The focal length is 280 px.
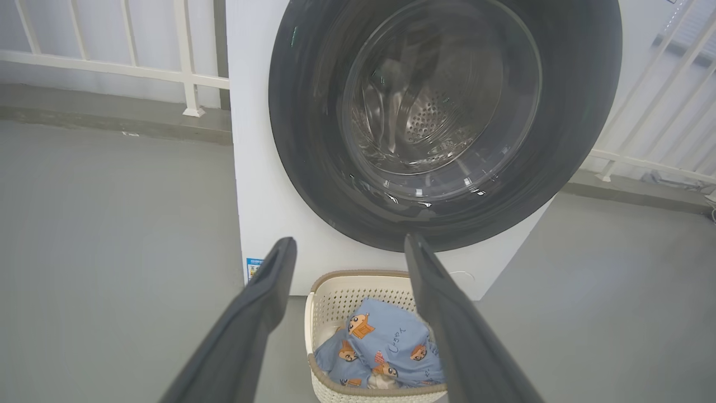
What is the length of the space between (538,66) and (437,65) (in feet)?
0.44

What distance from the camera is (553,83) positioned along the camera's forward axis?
374 mm

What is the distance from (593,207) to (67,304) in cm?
200.5

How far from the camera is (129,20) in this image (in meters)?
0.94

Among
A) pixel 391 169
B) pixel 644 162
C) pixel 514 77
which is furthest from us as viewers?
pixel 644 162

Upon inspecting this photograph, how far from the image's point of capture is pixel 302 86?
1.119ft

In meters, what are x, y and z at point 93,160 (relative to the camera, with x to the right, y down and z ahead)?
(-0.913, -0.124, 0.923)

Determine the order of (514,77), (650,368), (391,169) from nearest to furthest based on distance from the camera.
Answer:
(514,77) → (391,169) → (650,368)

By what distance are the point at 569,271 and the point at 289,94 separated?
3.467 feet

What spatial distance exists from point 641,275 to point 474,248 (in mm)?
911

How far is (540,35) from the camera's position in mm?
338

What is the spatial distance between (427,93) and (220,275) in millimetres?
594

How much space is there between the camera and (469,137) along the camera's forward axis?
1.587ft

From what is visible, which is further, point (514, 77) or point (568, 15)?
point (514, 77)

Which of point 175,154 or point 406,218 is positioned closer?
point 406,218

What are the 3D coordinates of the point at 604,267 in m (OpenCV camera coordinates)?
(0.903, 0.260, 0.973)

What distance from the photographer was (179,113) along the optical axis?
1.20 metres

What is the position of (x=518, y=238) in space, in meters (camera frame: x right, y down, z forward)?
(0.346, 0.090, 0.585)

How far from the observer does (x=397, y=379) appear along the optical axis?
0.46 m

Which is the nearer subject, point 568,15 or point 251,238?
point 568,15

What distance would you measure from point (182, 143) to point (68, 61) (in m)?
0.50

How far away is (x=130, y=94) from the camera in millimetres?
1205

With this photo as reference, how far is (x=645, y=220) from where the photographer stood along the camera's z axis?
4.488 ft
